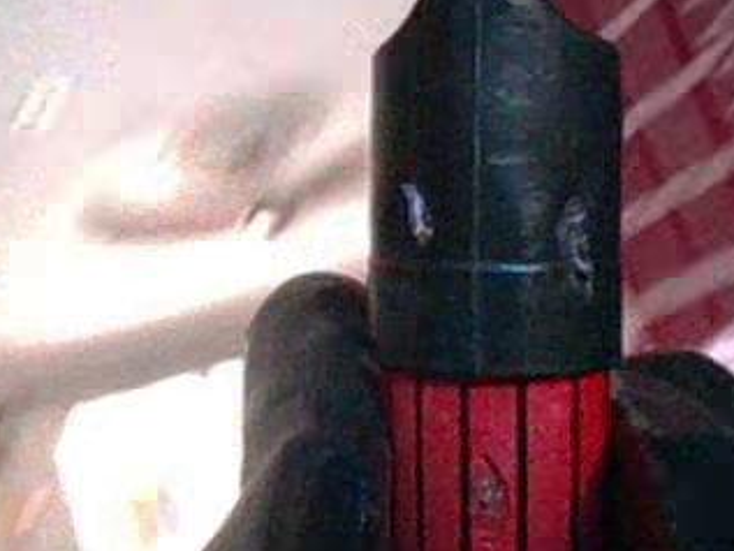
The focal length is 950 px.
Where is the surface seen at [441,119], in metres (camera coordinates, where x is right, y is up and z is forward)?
(0.006, 0.013, 0.078)

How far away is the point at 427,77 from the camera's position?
0.078 meters

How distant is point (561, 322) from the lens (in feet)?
0.254

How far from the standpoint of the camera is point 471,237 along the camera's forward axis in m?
0.077

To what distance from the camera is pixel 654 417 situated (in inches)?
3.12

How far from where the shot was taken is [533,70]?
0.250 ft

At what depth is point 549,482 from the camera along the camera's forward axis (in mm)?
78

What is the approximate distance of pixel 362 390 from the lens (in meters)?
0.082

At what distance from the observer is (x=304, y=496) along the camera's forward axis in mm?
70

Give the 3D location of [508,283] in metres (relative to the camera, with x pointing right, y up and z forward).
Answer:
(0.012, -0.001, 0.077)

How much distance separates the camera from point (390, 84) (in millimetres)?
81

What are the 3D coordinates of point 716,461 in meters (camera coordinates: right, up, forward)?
(0.028, -0.015, 0.073)

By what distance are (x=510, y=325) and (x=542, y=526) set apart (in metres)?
0.018

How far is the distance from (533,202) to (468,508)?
0.086 feet

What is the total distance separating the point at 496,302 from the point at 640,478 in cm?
1.9
